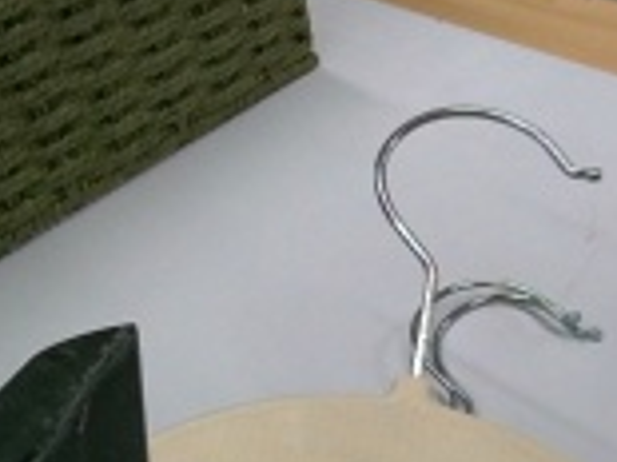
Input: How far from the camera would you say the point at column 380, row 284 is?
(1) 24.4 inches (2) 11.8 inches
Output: 2
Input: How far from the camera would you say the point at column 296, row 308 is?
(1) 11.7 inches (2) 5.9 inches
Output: 1
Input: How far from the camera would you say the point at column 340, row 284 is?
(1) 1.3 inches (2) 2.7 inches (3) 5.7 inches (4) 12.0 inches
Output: 4
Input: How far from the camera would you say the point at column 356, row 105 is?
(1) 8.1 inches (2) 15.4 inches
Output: 2
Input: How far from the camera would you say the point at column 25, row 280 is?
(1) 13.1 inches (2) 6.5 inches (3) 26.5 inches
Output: 1
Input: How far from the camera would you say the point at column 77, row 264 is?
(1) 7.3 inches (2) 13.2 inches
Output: 2
